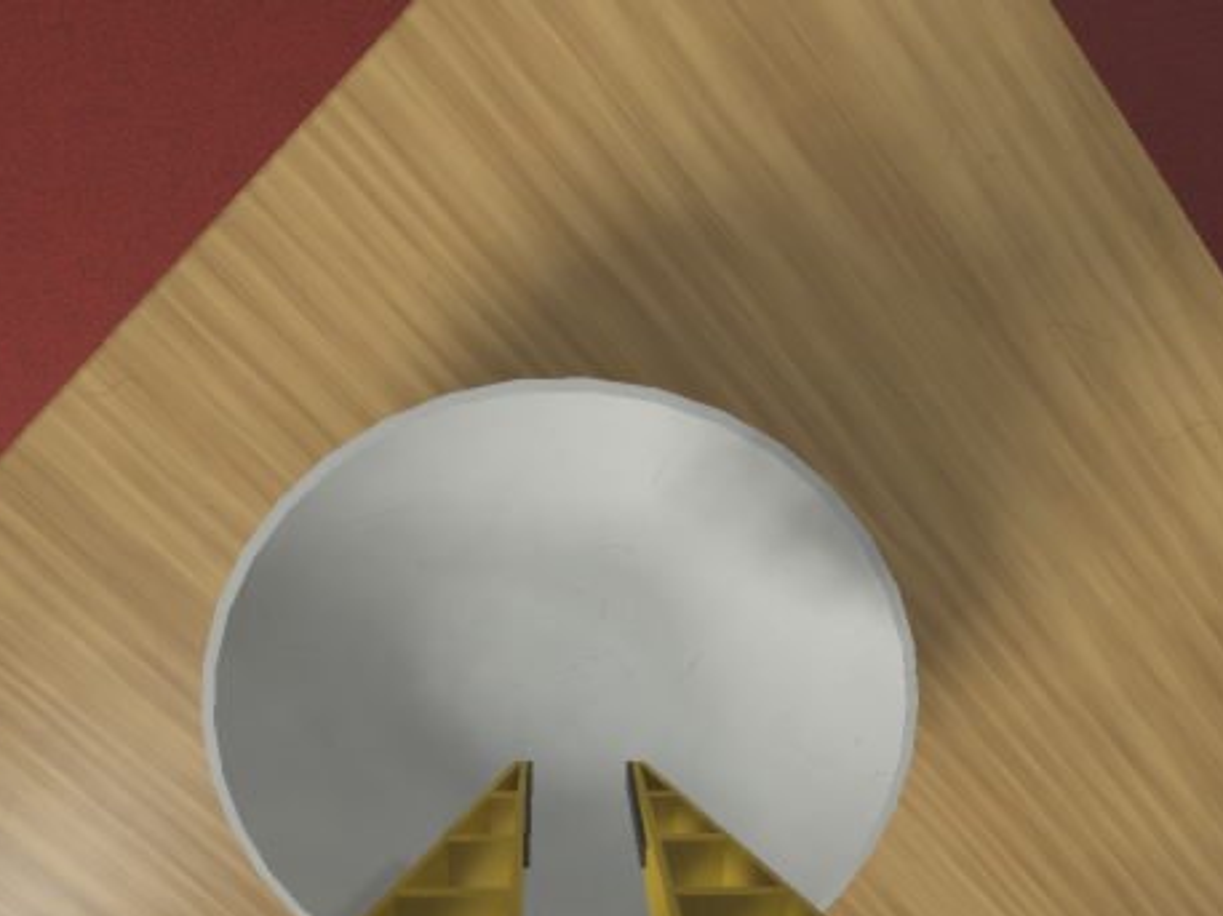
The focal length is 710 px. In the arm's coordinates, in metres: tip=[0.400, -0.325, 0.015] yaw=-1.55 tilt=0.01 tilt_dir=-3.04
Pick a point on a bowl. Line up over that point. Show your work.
Bowl: at (556, 650)
Spot straight below the gripper: (572, 681)
Error right in the image ≈ -0.005 m
Error up in the image ≈ 0.010 m
Image right, in the arm's axes = (cos(yaw), sin(yaw)) = (cos(-1.55), sin(-1.55)) = (0.021, -1.000)
Image up, in the arm's axes = (-sin(yaw), cos(yaw)) = (1.000, 0.021)
Move = error right × image right + error up × image up = -0.005 × (0.021, -1.000) + 0.010 × (1.000, 0.021) = (0.010, 0.005) m
New position = tip + move = (0.400, -0.325) + (0.010, 0.005) = (0.410, -0.320) m
Distance to move = √(0.010² + 0.005²) = 0.011 m
Lined up already (within 0.02 m)? 0.011 < 0.02, so yes
